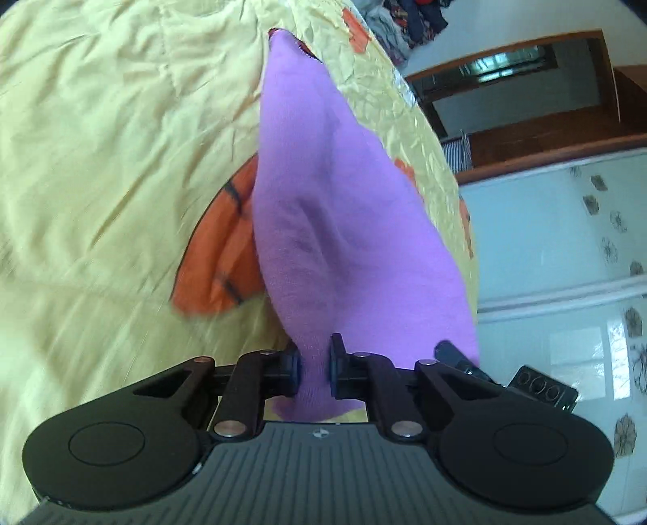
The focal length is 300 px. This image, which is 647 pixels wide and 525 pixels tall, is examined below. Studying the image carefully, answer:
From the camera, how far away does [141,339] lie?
5.24 inches

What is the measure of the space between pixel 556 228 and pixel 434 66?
1.651m

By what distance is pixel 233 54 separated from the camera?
0.652ft

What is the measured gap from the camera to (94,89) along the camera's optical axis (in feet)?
0.368

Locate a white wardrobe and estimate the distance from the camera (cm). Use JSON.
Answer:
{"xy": [566, 263], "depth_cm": 84.5}

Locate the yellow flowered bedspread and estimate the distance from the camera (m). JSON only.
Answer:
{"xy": [101, 162], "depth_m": 0.122}

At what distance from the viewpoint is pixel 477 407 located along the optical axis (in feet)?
0.208

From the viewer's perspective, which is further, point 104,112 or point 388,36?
point 388,36

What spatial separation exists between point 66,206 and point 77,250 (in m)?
0.023

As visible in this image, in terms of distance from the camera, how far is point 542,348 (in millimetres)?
766

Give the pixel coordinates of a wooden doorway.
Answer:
(526, 81)

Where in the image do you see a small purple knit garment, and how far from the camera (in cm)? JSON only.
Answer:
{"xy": [324, 210], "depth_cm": 20.0}

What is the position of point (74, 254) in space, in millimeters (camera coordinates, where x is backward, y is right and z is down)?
(-110, -118, -9)

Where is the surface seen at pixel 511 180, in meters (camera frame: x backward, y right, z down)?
(-1.239, 0.946, -0.458)

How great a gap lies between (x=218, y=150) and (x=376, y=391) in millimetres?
174

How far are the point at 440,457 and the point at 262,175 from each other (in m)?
0.182

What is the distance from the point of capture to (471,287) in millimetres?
737

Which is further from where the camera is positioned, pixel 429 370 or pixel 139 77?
pixel 139 77

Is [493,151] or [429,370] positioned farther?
[493,151]

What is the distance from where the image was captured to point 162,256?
0.479 feet

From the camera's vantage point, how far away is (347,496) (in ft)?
0.138
